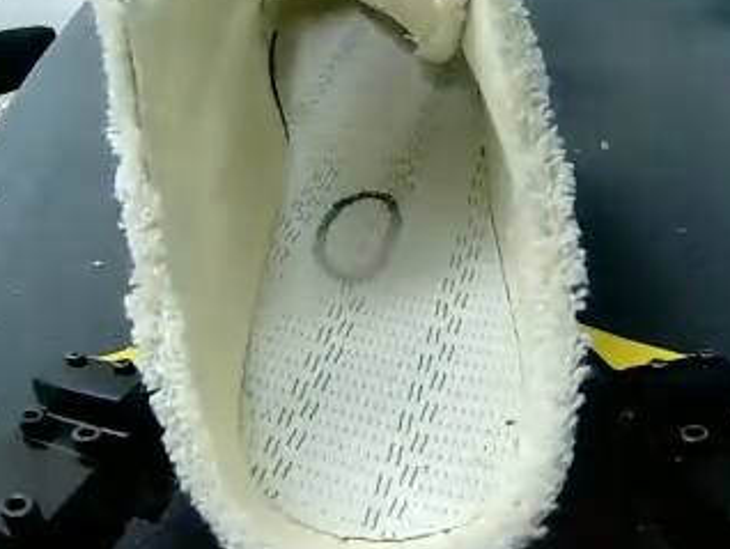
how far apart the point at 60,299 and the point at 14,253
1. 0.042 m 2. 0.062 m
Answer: 1
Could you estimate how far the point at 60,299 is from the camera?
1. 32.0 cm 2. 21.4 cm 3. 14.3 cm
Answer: 3
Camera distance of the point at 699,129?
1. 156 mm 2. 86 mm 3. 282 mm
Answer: 1
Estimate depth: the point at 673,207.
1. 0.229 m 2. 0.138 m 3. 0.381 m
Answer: 2
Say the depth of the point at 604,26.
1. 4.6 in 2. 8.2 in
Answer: 2
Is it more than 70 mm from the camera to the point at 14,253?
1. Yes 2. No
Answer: 1
